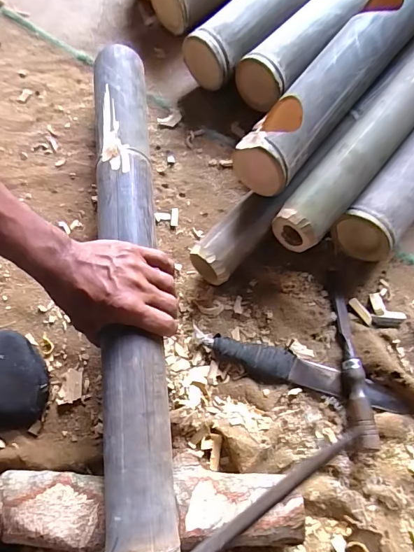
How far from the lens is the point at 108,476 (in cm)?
34.7

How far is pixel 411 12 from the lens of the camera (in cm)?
54.5

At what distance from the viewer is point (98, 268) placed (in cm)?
39.5

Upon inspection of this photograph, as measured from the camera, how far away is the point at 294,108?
19.46 inches

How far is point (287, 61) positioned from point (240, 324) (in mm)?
354

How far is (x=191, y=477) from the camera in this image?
39.7 cm

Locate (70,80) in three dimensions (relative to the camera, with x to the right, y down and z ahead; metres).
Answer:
(-0.210, -0.291, 0.626)

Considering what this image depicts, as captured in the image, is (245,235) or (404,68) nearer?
(245,235)

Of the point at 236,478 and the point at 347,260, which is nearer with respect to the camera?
the point at 236,478

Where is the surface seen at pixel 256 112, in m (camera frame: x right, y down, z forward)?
(0.069, -0.233, 0.615)

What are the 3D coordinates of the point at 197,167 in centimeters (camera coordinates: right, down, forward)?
(-1.6, -15.2, 59.4)

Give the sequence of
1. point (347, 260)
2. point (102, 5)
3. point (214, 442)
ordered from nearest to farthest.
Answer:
1. point (214, 442)
2. point (347, 260)
3. point (102, 5)

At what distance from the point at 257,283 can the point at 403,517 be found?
1.092 feet

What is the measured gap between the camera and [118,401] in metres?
0.370

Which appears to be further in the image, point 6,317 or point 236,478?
point 6,317

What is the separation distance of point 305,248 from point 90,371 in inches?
12.26

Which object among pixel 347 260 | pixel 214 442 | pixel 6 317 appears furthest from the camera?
pixel 347 260

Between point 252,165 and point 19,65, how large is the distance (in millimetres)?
418

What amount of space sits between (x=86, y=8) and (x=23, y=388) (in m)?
0.606

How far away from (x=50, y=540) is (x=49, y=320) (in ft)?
0.843

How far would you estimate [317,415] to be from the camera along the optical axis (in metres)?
0.477

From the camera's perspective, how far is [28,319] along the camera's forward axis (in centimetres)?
49.6

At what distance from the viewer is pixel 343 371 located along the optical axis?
485 millimetres
